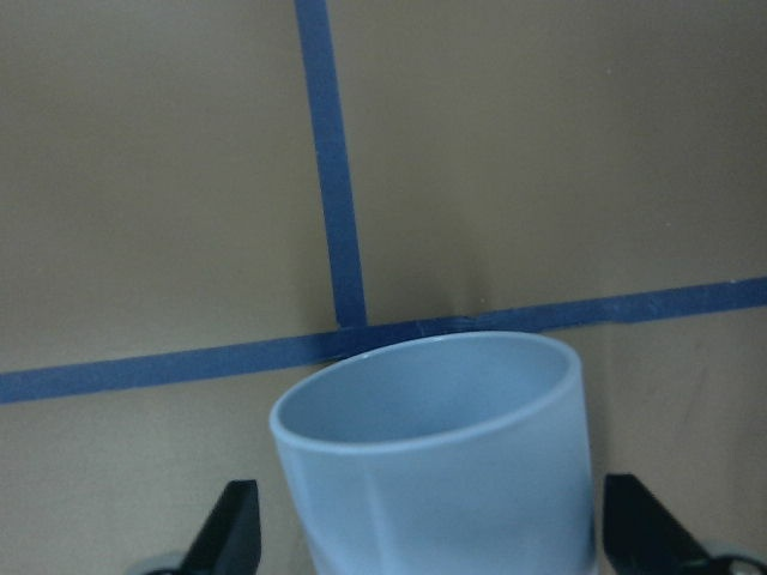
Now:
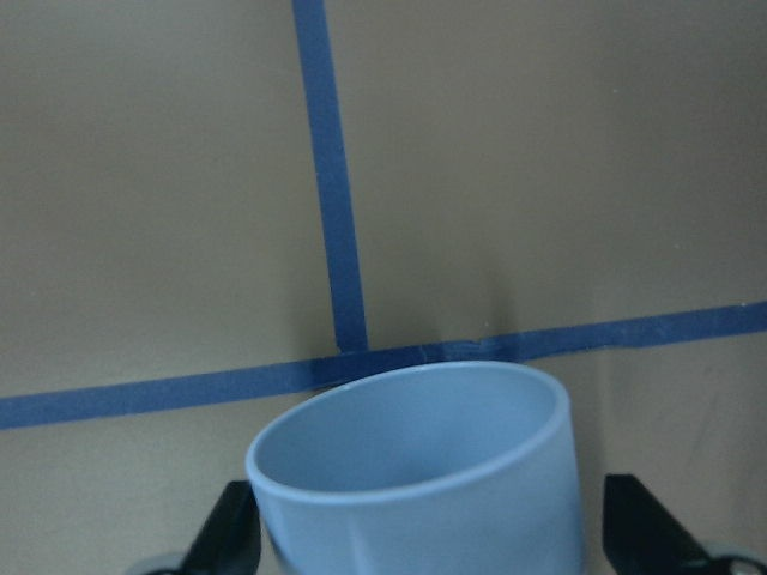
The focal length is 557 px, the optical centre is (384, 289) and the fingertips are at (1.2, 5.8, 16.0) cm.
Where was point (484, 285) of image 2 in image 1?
[480, 264]
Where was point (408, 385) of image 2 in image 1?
[423, 353]
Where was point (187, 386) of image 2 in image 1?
[191, 360]
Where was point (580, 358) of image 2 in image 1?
[573, 333]
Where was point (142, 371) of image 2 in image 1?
[147, 346]
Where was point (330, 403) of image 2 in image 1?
[347, 370]
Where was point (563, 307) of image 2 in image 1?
[557, 284]
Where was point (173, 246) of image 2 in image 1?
[176, 224]
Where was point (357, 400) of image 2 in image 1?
[374, 368]
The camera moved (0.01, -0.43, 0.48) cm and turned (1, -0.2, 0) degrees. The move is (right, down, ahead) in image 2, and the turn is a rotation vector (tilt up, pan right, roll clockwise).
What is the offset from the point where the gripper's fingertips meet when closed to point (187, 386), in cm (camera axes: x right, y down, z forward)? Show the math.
In image 1: (191, 360)
Lens distortion: small
Without the rotation = (191, 360) rotated by (-1, 0.2, 0) degrees = (193, 370)
Disparity in y = 370 - 386 = -16 px
Pixels from centre = 370 - 289 = 81 px
Depth = (focal length * move down - pixels from centre * move ahead) / disparity = (557 * (-0.43) - 81 * 0.48) / (-16) = (-239.51 - 38.88) / (-16) = -278.39 / (-16) = 17.4 cm
Right of the camera = (x - centre x) * depth / focal length = (187 - 384) * 17.4 / 557 = -6.2 cm
Down from the camera = (y - centre y) * depth / focal length = (386 - 289) * 17.4 / 557 = 3.0 cm
Offset = (right, down, depth) - fingertips = (-6.2, 3.0, 17.4) - (1.2, 5.8, 16.0) = (-7.4, -2.8, 1.4) cm
Between the fingers? no
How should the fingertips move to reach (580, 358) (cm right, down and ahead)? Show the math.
In image 1: (573, 333)
Lens distortion: small
Without the rotation = (573, 333) rotated by (-1, 0.2, 0) degrees = (575, 343)
Disparity in y = 343 - 358 = -15 px
Pixels from centre = 343 - 289 = 54 px
Depth = (focal length * move down - pixels from centre * move ahead) / disparity = (557 * (-0.43) - 54 * 0.48) / (-15) = (-239.51 - 25.92) / (-15) = -265.43 / (-15) = 17.7 cm
Right of the camera = (x - centre x) * depth / focal length = (580 - 384) * 17.7 / 557 = 6.2 cm
Down from the camera = (y - centre y) * depth / focal length = (358 - 289) * 17.7 / 557 = 2.2 cm
Offset = (right, down, depth) - fingertips = (6.2, 2.2, 17.7) - (1.2, 5.8, 16.0) = (5.0, -3.6, 1.7) cm
Between the fingers? no
